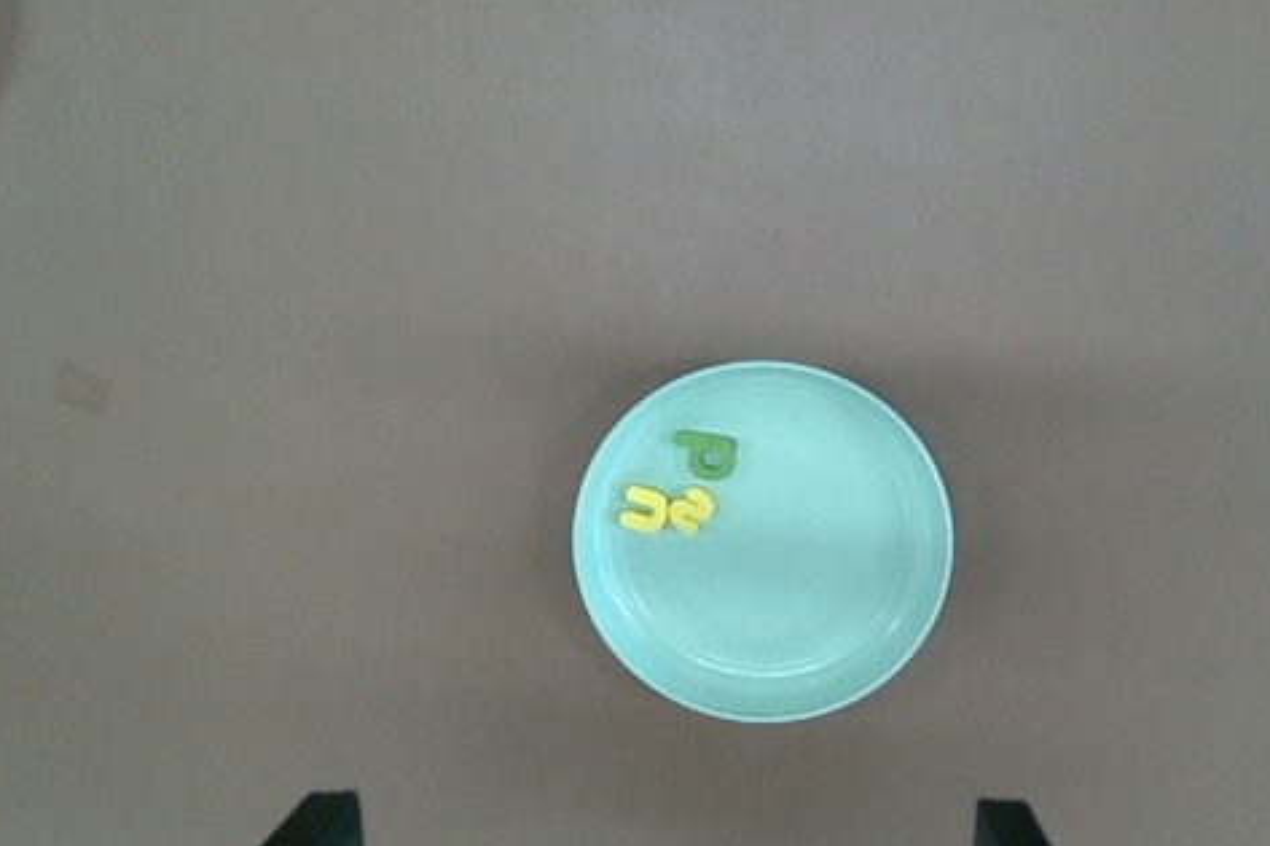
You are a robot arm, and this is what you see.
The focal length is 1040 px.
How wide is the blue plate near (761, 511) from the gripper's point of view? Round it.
20 cm
